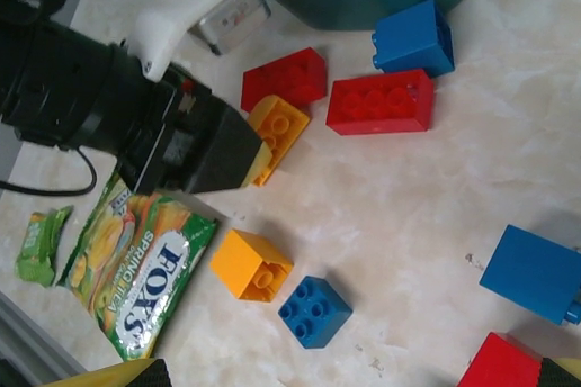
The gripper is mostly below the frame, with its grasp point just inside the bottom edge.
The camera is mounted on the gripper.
- From the tips of the fingers, how far forward along the approach axis is the small blue brick at pixel (534, 271)?
(A) 281 millimetres
(B) 94 millimetres
(C) 163 millimetres
(D) 55 millimetres
- (B)
- would 100 millimetres of forward travel leave the gripper short of the red block at pixel (381, 102)
(A) No
(B) Yes
- (B)
- do i go right to grab the red block at pixel (381, 102)?
(A) Yes
(B) No
- (A)
- Distance between end-effector fingertips and the orange lego at pixel (253, 270)?
(A) 194 millimetres
(B) 280 millimetres
- (A)
